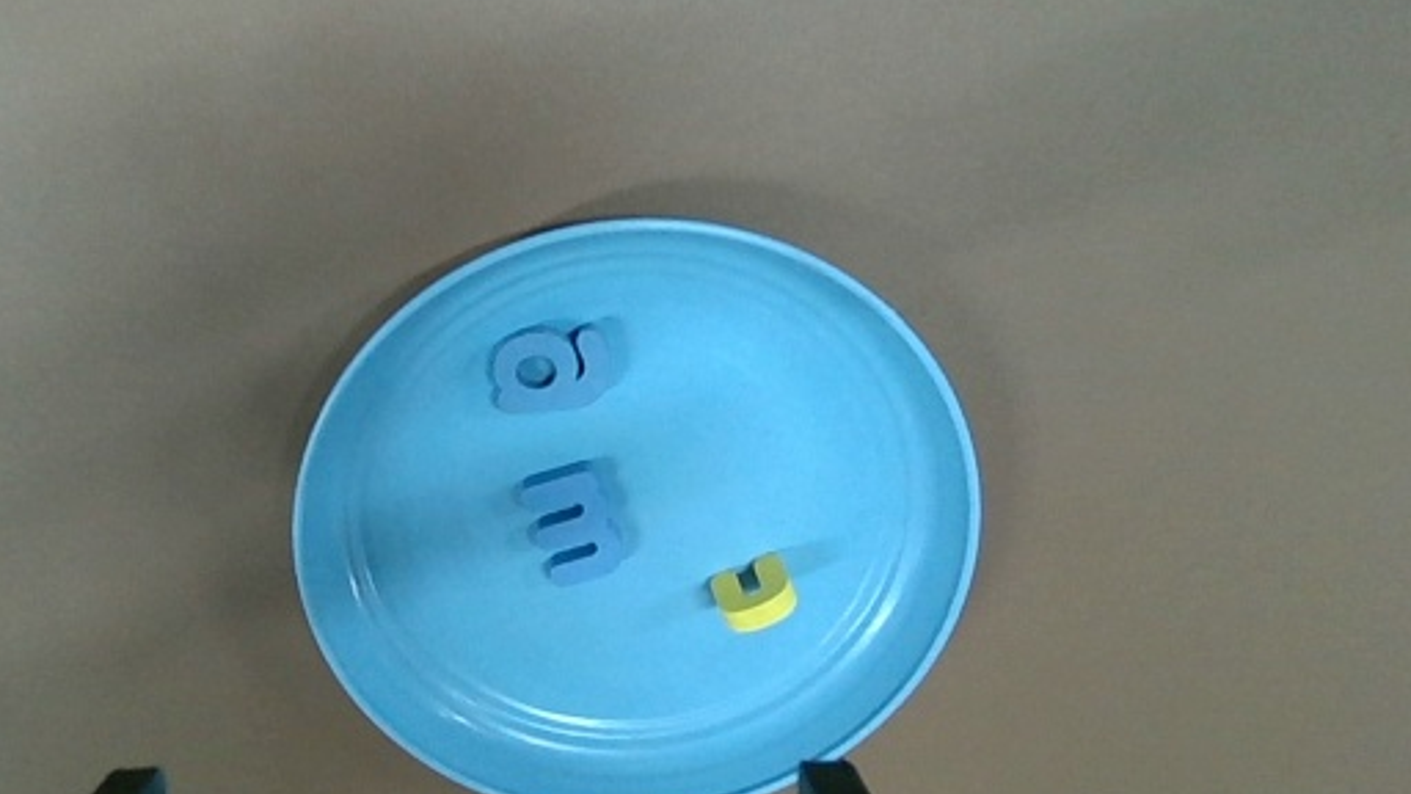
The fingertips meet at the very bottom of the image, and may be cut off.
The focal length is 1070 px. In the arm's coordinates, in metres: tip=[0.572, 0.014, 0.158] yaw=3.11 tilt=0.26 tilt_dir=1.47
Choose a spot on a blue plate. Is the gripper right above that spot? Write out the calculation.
Blue plate: pixel (615, 412)
Where the gripper would land: (522, 403)
Offset right in the image ≈ 0.027 m
Offset up in the image ≈ -0.006 m
Image right, in the arm's axes = (cos(yaw), sin(yaw)) = (cos(3.11), sin(3.11)) = (-1.000, 0.032)
Image up, in the arm's axes = (-sin(yaw), cos(yaw)) = (-0.032, -1.000)
Move = offset right * image right + offset up * image up = 0.027 * (-1.000, 0.032) + (-0.006) * (-0.032, -1.000) = (-0.027, 0.007) m
New position = tip + move = (0.572, 0.014) + (-0.027, 0.007) = (0.545, 0.021) m
Length of the move = sqrt((-0.027)^2 + 0.007^2) = 0.028 m
Lined up (within 0.02 m)? 0.028 >= 0.02, so no
